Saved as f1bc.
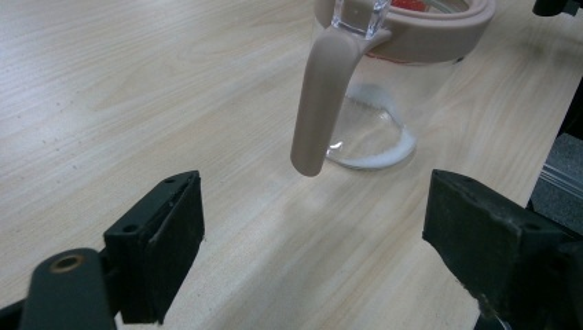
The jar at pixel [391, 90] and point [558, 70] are 26.2 centimetres apart.
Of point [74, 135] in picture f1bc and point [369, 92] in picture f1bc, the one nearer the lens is point [369, 92] in picture f1bc.
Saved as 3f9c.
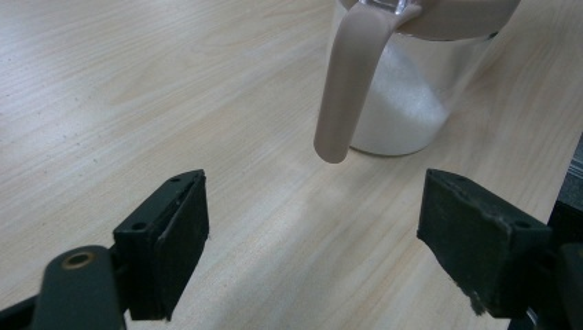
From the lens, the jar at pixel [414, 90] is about 14.6 centimetres away.
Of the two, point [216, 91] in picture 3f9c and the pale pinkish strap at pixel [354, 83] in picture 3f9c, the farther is point [216, 91] in picture 3f9c.
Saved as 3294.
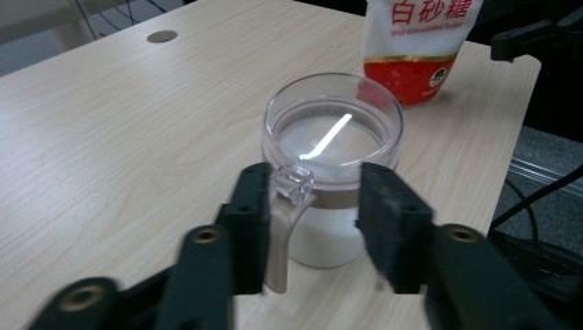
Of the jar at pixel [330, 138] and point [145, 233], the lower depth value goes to the jar at pixel [330, 138].
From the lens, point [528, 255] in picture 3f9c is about 6.4 centimetres away.
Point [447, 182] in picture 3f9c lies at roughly 8.5 centimetres from the camera.
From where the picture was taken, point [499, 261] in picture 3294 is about 6.1 centimetres away.
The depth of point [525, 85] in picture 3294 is 37.2 centimetres.
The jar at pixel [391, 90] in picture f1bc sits 14.3 centimetres from the camera.
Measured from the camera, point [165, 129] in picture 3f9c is 18.7 centimetres away.
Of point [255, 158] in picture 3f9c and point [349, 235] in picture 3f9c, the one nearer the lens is point [349, 235] in picture 3f9c.
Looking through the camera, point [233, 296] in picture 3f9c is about 12.9 centimetres away.
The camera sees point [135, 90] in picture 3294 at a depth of 38.3 centimetres.
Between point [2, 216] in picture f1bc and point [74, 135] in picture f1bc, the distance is 5.8 centimetres.
